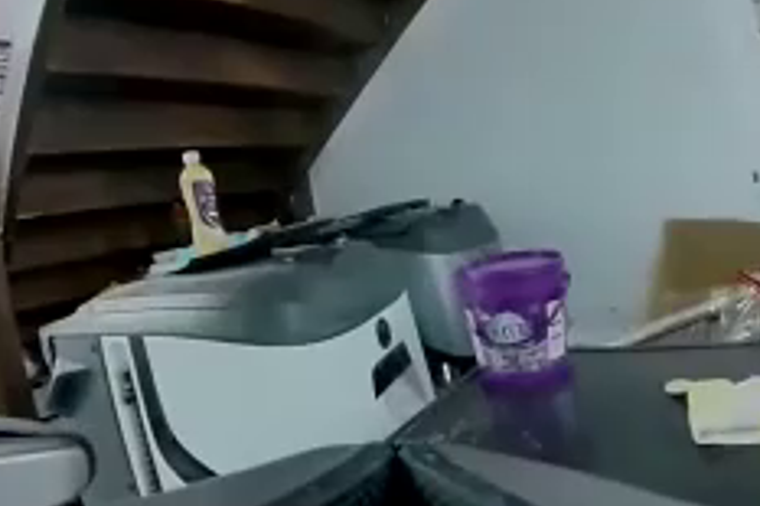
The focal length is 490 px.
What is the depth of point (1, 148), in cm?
122.6
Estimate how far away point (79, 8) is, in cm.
111.4
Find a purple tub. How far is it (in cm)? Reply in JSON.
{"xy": [513, 318], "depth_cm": 65.5}
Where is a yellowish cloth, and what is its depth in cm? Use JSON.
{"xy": [735, 406], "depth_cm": 41.3}
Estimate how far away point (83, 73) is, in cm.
115.2
